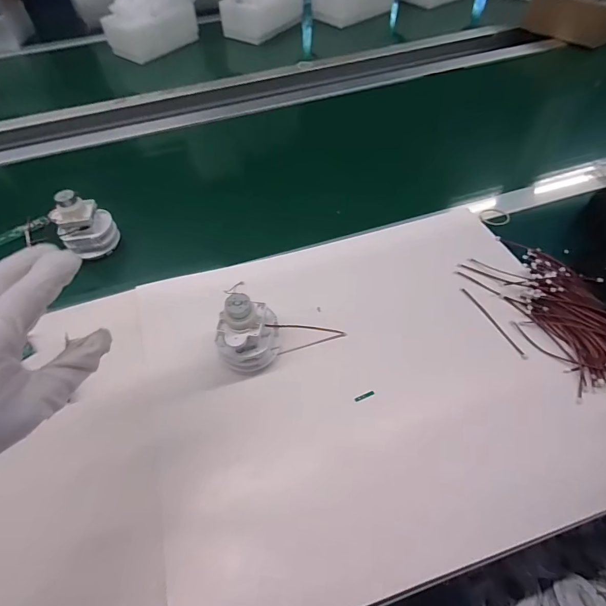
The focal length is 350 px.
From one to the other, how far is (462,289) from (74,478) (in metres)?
0.483

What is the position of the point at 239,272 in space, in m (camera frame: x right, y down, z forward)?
(-0.084, -0.036, 0.452)

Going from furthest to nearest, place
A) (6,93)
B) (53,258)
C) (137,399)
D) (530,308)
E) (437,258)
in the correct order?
(6,93) → (437,258) → (530,308) → (137,399) → (53,258)

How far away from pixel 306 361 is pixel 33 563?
0.346 metres

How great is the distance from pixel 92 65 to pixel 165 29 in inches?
17.15

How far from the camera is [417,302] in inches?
18.33

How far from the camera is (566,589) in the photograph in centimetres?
45.4

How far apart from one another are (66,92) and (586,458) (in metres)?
1.548

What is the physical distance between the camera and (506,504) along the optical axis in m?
0.391

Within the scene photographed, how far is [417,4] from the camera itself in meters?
1.117

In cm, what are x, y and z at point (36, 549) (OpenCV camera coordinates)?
(-25.1, 23.3, 29.6)

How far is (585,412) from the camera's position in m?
0.355

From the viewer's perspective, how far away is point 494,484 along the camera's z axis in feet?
1.321

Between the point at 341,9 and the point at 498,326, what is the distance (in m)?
1.096

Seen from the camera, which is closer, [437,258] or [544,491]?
[544,491]

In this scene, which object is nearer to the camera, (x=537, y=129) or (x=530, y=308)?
(x=530, y=308)

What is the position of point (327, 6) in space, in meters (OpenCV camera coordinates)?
(0.063, -0.828, 1.067)

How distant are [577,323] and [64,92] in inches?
57.80

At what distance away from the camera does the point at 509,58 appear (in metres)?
0.909

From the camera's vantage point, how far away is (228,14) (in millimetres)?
976

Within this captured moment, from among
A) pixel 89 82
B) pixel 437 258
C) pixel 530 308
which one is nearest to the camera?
pixel 530 308

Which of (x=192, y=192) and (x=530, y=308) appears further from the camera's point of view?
(x=192, y=192)

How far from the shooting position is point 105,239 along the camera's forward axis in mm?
472
